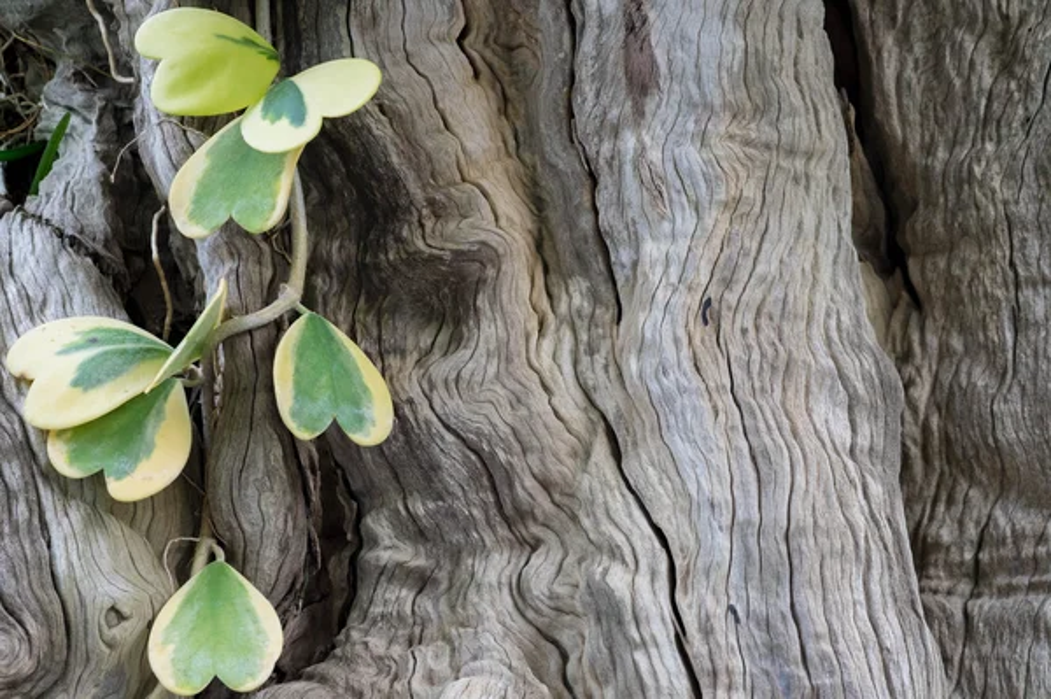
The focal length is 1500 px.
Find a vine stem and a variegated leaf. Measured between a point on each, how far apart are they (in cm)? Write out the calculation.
Vine stem: pixel (244, 326), depth ≈ 61.2 cm
Variegated leaf: pixel (205, 62), depth ≈ 58.8 cm
Difference across the image ≈ 10.4 cm
Depth difference = 61.2 - 58.8 = 2.4 cm
Distance = √(difference across the image² + depth difference²) = √(10.4² + 2.4²) = 10.7 cm
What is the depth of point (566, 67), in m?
0.654
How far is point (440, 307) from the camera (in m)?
0.653
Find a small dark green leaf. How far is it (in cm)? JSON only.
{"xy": [49, 155], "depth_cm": 71.5}
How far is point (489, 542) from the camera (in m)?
0.631
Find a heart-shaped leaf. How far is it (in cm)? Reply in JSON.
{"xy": [130, 444], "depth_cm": 58.8}
